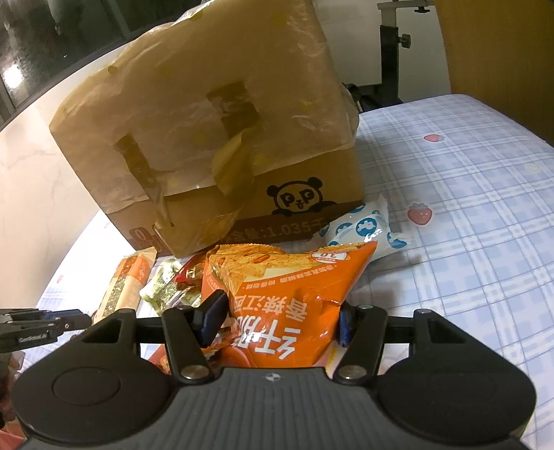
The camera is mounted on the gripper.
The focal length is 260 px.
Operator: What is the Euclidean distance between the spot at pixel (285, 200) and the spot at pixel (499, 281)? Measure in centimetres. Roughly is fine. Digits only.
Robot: 20
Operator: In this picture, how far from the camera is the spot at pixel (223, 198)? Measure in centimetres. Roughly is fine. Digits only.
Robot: 24
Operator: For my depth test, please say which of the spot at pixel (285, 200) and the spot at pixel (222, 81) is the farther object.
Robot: spot at pixel (285, 200)
